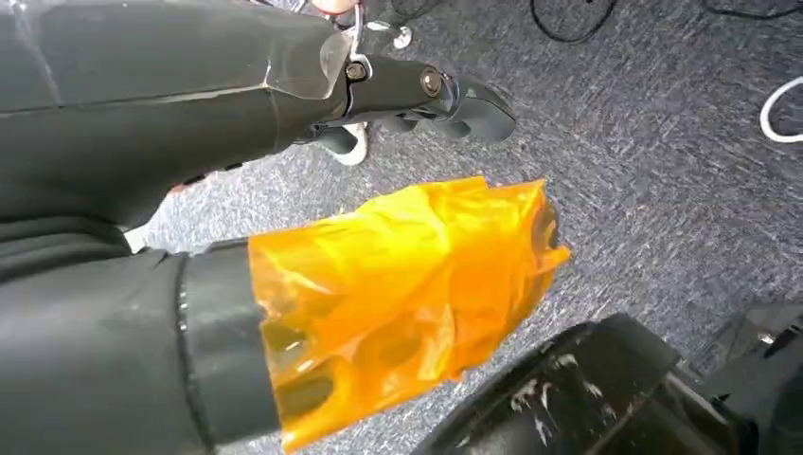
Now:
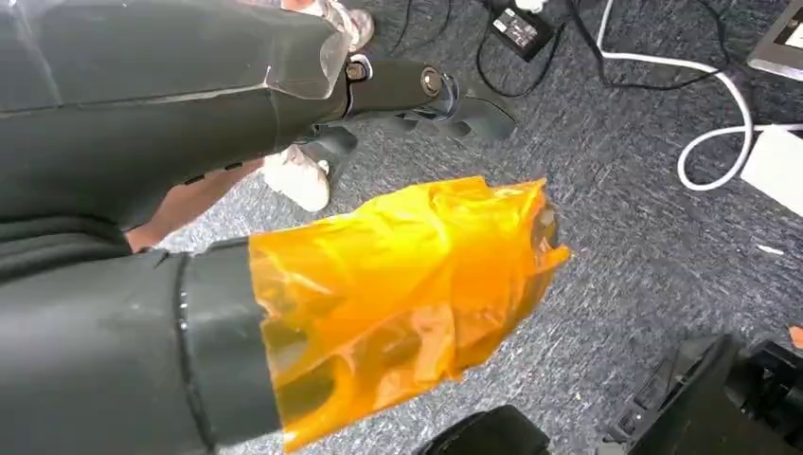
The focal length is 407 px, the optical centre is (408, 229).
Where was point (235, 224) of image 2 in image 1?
[270, 178]
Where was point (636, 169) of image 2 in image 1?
[709, 119]
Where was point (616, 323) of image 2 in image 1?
[673, 286]
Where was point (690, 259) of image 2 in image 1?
[766, 219]
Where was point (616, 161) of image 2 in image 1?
[686, 111]
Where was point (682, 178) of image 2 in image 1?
[764, 129]
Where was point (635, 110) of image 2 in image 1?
[713, 53]
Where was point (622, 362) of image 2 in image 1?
[677, 327]
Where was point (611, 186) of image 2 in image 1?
[677, 139]
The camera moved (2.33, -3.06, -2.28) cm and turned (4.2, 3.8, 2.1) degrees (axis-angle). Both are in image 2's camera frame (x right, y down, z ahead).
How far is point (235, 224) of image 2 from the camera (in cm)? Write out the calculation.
In image 1: (270, 178)
Lens distortion: small
With the camera's turn undone = (270, 178) rotated by (-4.2, -3.8, -2.1) degrees = (239, 213)
Parallax in y = 213 - 224 = -11 px
Pixels from centre = 213 - 229 = -16 px
Depth = (focal length * move down - pixels from centre * move ahead) / parallax = (407 * (-3.06) - (-16) * (-2.28)) / (-11) = (-1245.42 - 36.48) / (-11) = -1281.9 / (-11) = 116.5 cm
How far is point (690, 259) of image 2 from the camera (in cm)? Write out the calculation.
In image 1: (766, 219)
Lens distortion: small
With the camera's turn undone = (766, 219) rotated by (-4.2, -3.8, -2.1) degrees = (721, 237)
Parallax in x = 721 - 690 = 31 px
Pixels from centre = 721 - 408 = 313 px
Depth = (focal length * move right - pixels from centre * move ahead) / parallax = (407 * 2.33 - 313 * (-2.28)) / 31 = (948.31 - (-713.64)) / 31 = 1661.95 / 31 = 53.6 cm
